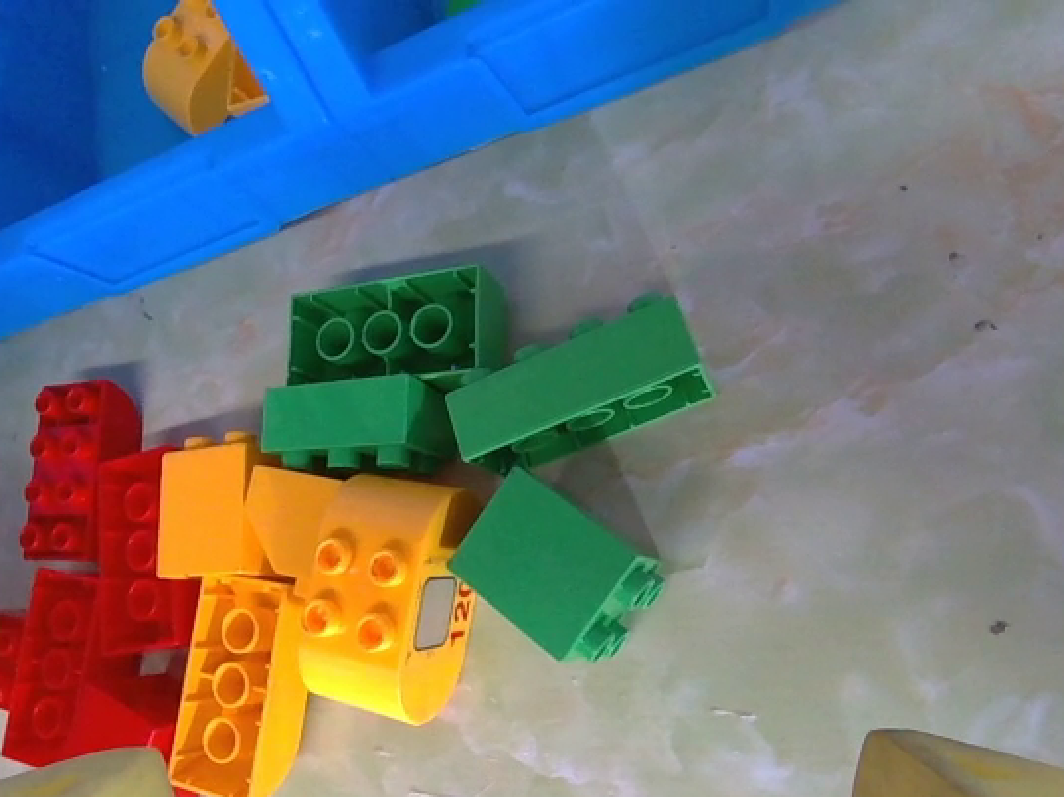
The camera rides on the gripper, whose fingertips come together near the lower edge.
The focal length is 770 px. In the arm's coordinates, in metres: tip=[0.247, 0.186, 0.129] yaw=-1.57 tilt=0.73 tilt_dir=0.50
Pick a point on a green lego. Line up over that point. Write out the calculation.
Green lego: pixel (546, 564)
Spot straight below the gripper: (690, 694)
Gap right in the image: about -0.026 m
Gap up in the image: about 0.032 m
Image right, in the arm's axes = (cos(yaw), sin(yaw)) = (cos(-1.57), sin(-1.57)) = (0.001, -1.000)
Image up, in the arm's axes = (-sin(yaw), cos(yaw)) = (1.000, 0.001)
Move = gap right * image right + gap up * image up = -0.026 * (0.001, -1.000) + 0.032 * (1.000, 0.001) = (0.032, 0.026) m
New position = tip + move = (0.247, 0.186) + (0.032, 0.026) = (0.279, 0.212) m
Length of the move = sqrt(0.032^2 + 0.026^2) = 0.041 m
Already lined up (within 0.02 m)? 0.041 >= 0.02, so no
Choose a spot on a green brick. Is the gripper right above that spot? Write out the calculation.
Green brick: pixel (384, 420)
Spot straight below the gripper: (690, 694)
Gap right in the image: about -0.070 m
Gap up in the image: about 0.073 m
Image right, in the arm's axes = (cos(yaw), sin(yaw)) = (cos(-1.57), sin(-1.57)) = (0.001, -1.000)
Image up, in the arm's axes = (-sin(yaw), cos(yaw)) = (1.000, 0.001)
Move = gap right * image right + gap up * image up = -0.070 * (0.001, -1.000) + 0.073 * (1.000, 0.001) = (0.073, 0.070) m
New position = tip + move = (0.247, 0.186) + (0.073, 0.070) = (0.320, 0.256) m
Length of the move = sqrt(0.073^2 + 0.070^2) = 0.101 m
Lined up (within 0.02 m)? 0.101 >= 0.02, so no
